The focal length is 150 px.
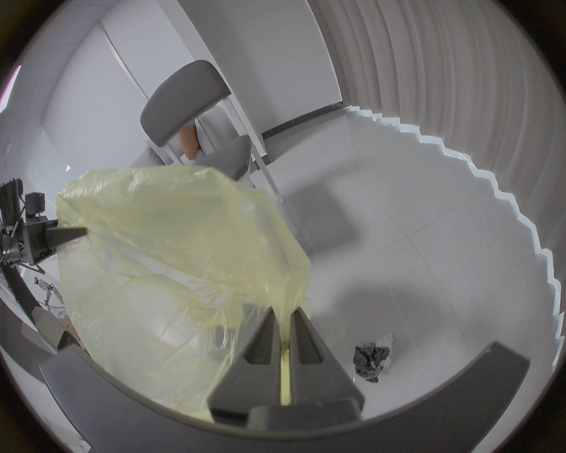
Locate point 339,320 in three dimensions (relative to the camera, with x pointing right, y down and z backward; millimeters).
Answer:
(184, 300, -430)

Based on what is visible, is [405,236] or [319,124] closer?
[405,236]

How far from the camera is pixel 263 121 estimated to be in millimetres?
1576

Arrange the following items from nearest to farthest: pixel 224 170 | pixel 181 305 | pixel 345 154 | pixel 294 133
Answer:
pixel 181 305 < pixel 224 170 < pixel 345 154 < pixel 294 133

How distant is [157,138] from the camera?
0.475m

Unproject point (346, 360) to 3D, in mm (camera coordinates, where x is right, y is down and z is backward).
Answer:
(192, 399, -347)

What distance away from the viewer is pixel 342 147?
1001 millimetres

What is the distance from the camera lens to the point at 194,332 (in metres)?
0.128

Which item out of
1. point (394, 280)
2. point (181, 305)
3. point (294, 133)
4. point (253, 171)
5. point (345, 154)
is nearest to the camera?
point (181, 305)

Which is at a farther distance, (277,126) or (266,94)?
(277,126)

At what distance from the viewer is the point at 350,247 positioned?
0.563 meters

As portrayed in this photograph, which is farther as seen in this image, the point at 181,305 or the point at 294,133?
the point at 294,133

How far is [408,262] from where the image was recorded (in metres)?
0.432

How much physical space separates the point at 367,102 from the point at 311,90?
647 millimetres

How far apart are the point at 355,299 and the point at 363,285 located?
0.185 feet

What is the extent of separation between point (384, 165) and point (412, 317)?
77.6 cm

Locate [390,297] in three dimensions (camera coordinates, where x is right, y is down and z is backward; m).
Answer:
(0.347, 0.225, -0.401)

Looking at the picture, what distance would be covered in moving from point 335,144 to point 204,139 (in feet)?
3.258

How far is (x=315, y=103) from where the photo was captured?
4.860 feet

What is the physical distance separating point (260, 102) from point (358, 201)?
5.164ft

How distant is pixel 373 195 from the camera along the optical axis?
66.0cm

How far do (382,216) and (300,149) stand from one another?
93.3cm

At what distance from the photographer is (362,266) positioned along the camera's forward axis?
0.502 metres
